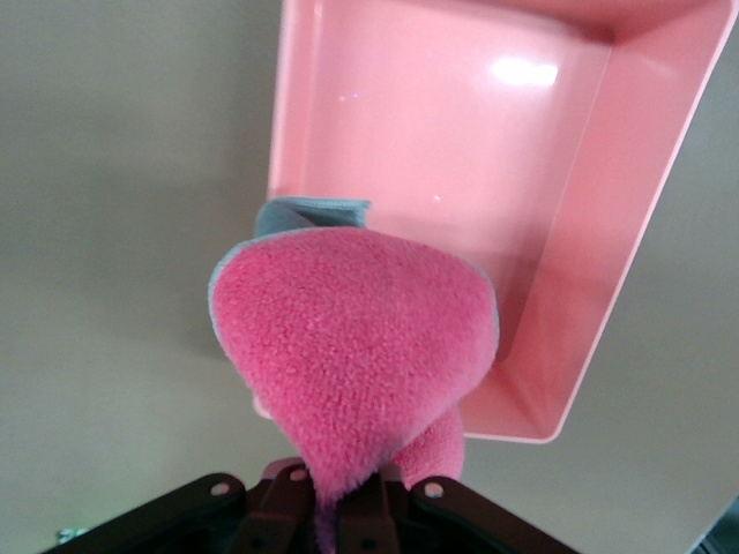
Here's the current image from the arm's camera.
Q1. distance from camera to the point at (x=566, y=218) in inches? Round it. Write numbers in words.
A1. Fifteen inches

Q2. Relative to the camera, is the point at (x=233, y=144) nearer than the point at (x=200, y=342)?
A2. Yes

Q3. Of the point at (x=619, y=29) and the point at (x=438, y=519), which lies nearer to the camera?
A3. The point at (x=438, y=519)

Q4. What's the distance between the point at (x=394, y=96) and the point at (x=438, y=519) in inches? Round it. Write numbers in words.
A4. Twelve inches

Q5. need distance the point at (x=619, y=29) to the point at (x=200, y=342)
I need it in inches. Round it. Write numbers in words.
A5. Seventeen inches

